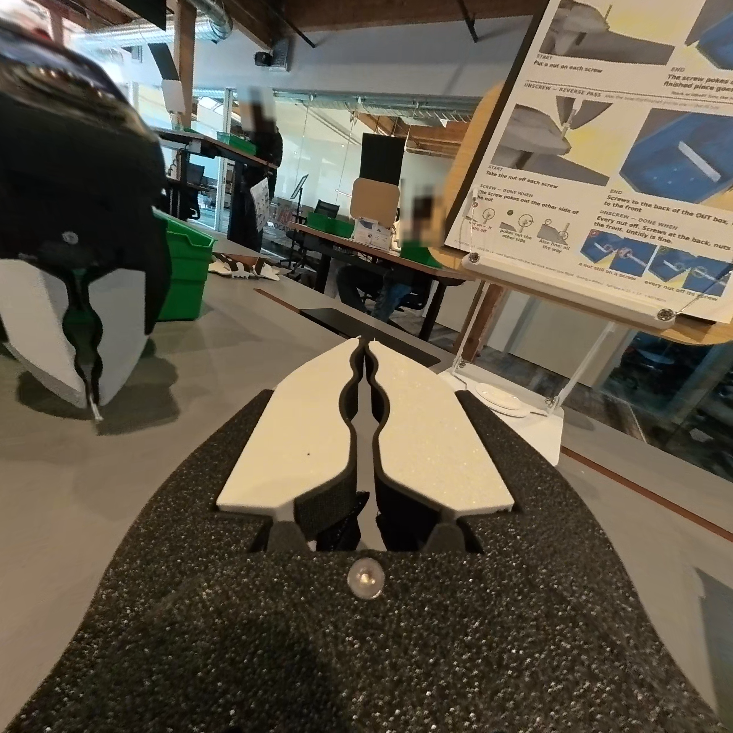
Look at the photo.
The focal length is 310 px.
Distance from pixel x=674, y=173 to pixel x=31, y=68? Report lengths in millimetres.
~474 mm.
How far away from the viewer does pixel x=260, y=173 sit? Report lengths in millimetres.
~3105 mm.
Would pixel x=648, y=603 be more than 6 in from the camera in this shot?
Yes.
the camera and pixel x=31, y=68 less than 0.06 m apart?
No.
